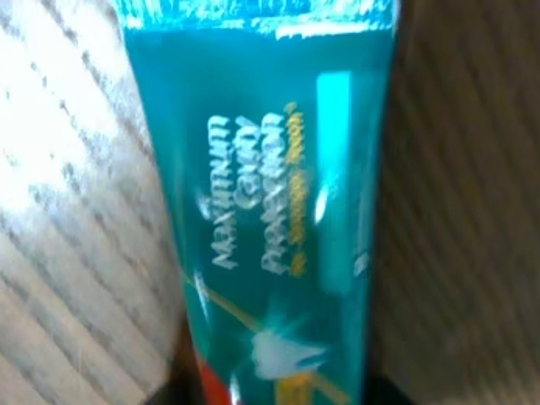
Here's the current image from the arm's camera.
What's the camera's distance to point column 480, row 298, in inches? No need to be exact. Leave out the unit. 3
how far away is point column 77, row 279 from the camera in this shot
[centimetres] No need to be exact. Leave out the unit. 8
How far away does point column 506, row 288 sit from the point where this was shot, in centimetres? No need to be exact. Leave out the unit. 9
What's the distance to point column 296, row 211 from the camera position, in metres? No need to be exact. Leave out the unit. 0.07
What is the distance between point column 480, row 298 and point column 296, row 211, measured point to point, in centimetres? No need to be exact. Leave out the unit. 4
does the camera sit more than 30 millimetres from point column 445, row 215 yep
